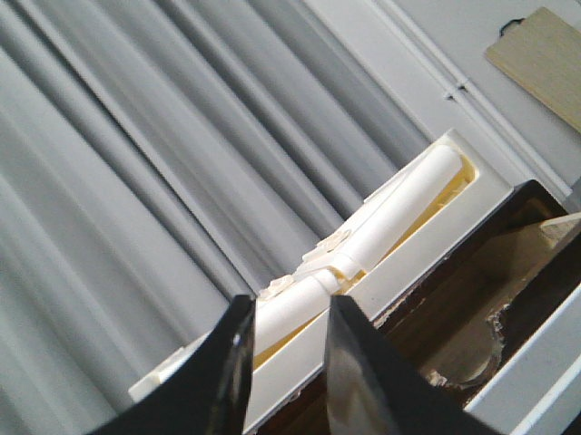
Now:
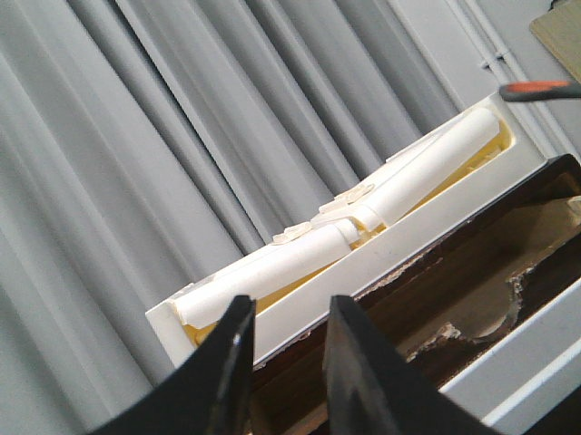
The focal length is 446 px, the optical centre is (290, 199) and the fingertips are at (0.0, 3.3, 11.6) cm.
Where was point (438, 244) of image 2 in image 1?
[418, 284]
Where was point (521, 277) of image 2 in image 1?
[499, 315]
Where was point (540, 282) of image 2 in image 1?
[519, 317]
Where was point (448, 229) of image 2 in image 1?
[427, 268]
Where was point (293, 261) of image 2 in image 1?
[278, 317]
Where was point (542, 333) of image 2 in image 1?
[528, 369]
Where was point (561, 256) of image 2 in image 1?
[535, 288]
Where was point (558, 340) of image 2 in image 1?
[545, 375]
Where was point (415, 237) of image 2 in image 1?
[396, 280]
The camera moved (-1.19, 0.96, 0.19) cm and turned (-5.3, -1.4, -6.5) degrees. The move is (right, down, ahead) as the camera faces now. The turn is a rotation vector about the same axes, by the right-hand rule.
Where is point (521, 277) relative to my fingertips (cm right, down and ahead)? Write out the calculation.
In image 1: (499, 315)
Lens distortion: small
Without the rotation = (499, 315) rotated by (5.3, 1.4, 6.5) degrees = (496, 296)
Shift in x = 496 - 521 = -25 px
Pixels from centre = 496 - 290 = 206 px
Depth = (focal length * move right - pixels from centre * move ahead) / shift = (446 * (-1.19) - 206 * 0.19) / (-25) = (-530.74 - 39.14) / (-25) = -569.88 / (-25) = 22.8 cm
Right of the camera ≈ 11.6 cm
Down from the camera ≈ 4.0 cm
Offset = (right, down, depth) - fingertips = (11.6, 4.0, 22.8) - (0.0, 3.3, 11.6) = (11.6, 0.7, 11.2) cm
Is that point where the fingertips would close? no
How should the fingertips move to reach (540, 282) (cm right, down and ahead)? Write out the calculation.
In image 1: (519, 317)
Lens distortion: small
Without the rotation = (519, 317) rotated by (5.3, 1.4, 6.5) degrees = (515, 300)
Shift in x = 515 - 540 = -25 px
Pixels from centre = 515 - 290 = 225 px
Depth = (focal length * move right - pixels from centre * move ahead) / shift = (446 * (-1.19) - 225 * 0.19) / (-25) = (-530.74 - 42.75) / (-25) = -573.49 / (-25) = 22.9 cm
Right of the camera ≈ 12.6 cm
Down from the camera ≈ 4.2 cm
Offset = (right, down, depth) - fingertips = (12.6, 4.2, 22.9) - (0.0, 3.3, 11.6) = (12.6, 0.9, 11.3) cm
Is that point where the fingertips would close? no
